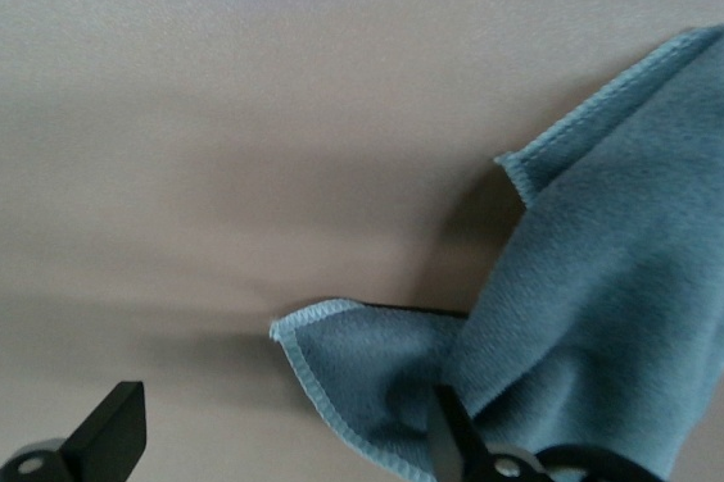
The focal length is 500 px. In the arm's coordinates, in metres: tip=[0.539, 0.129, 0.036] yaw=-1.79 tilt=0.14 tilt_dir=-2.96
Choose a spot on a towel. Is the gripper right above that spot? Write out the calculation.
Towel: pixel (593, 341)
Where the gripper would land: (291, 342)
Offset right in the image ≈ 0.112 m
Offset up in the image ≈ 0.006 m
Image right, in the arm's axes = (cos(yaw), sin(yaw)) = (cos(-1.79), sin(-1.79)) = (-0.217, -0.976)
Image up, in the arm's axes = (-sin(yaw), cos(yaw)) = (0.976, -0.217)
Move = offset right × image right + offset up × image up = 0.112 × (-0.217, -0.976) + 0.006 × (0.976, -0.217) = (-0.018, -0.111) m
Target = tip + move = (0.539, 0.129) + (-0.018, -0.111) = (0.521, 0.018) m
Length of the move = √((-0.018)² + (-0.111)²) = 0.112 m
Lined up (within 0.02 m)? 0.112 ≥ 0.02, so no
